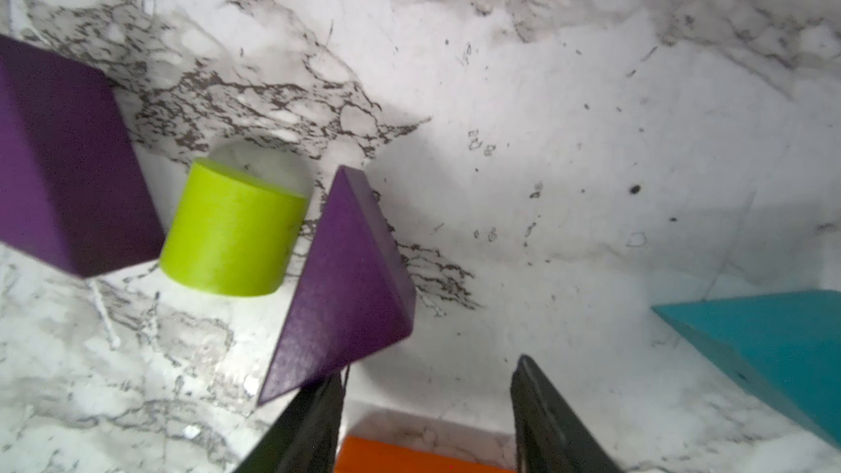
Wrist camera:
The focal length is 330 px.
1. Reading the image from its left edge, does the teal triangle seen at (x=814, y=365) come later than the purple triangle seen at (x=347, y=282)?
Yes
2. If the photo is trimmed a little at a time from the top, which of the teal triangle seen at (x=814, y=365) or the purple triangle seen at (x=347, y=282) gets cut off first?
The purple triangle
3. Which of the purple triangle seen at (x=347, y=282) or the teal triangle seen at (x=814, y=365) would a right-to-left scan of the image pass over second?
The purple triangle
